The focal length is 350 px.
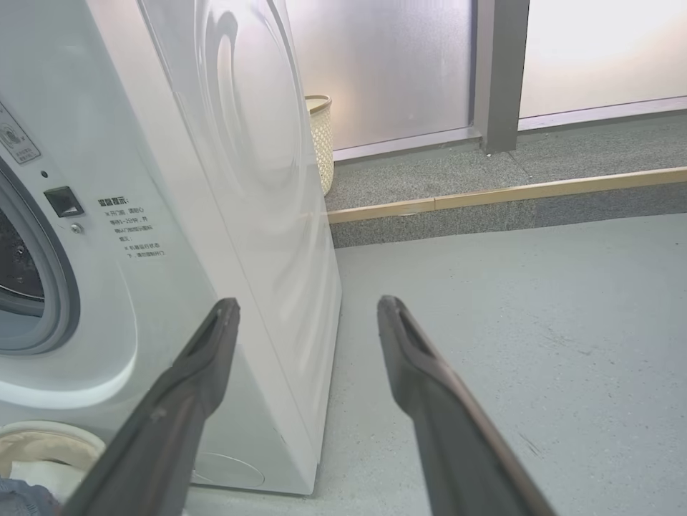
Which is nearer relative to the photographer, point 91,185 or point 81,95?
point 81,95

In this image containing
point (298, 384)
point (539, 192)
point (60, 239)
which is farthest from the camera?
point (539, 192)

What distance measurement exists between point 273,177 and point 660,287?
82.5 cm

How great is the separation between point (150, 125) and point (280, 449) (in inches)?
14.90

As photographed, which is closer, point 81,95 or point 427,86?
point 81,95

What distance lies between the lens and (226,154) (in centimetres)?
30.6

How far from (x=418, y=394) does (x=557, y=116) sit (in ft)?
4.24

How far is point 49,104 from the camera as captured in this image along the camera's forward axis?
0.20 meters

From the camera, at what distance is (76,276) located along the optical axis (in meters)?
0.30

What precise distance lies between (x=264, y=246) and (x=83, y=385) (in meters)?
0.30

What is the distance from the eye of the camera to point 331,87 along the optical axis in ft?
3.62

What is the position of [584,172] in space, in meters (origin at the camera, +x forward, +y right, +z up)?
(0.931, 0.607, 0.217)

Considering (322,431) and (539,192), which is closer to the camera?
(322,431)

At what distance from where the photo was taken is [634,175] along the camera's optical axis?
88.8cm

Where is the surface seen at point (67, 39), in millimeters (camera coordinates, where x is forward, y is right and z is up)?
(175, -155, 123)

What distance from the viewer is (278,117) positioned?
45.2cm

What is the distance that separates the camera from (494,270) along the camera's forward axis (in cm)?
87.7

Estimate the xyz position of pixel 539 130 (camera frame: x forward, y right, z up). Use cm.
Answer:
(110.8, 59.1, 38.9)

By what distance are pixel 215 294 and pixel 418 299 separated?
62.4cm

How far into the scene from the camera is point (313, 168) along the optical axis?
0.65 meters

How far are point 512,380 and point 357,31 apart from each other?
98.5 cm

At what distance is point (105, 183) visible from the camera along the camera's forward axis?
0.732 ft

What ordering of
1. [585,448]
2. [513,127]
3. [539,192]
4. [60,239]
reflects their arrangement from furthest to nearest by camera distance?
[513,127]
[539,192]
[585,448]
[60,239]
